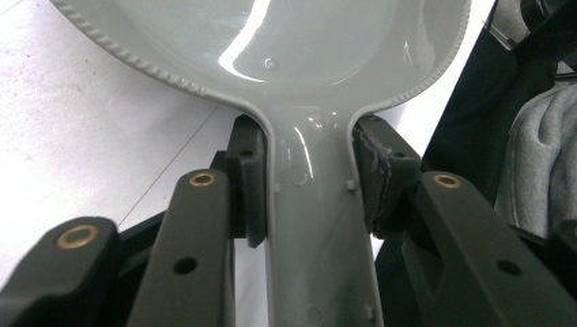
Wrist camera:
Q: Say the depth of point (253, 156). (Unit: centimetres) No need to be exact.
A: 8 centimetres
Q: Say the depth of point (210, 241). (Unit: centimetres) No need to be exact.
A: 6 centimetres
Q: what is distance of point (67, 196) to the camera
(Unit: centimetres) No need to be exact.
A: 11 centimetres
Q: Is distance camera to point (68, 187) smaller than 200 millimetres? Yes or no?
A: yes
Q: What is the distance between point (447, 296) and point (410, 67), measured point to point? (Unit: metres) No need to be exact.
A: 0.09 metres
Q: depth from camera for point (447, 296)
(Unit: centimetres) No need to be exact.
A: 6 centimetres
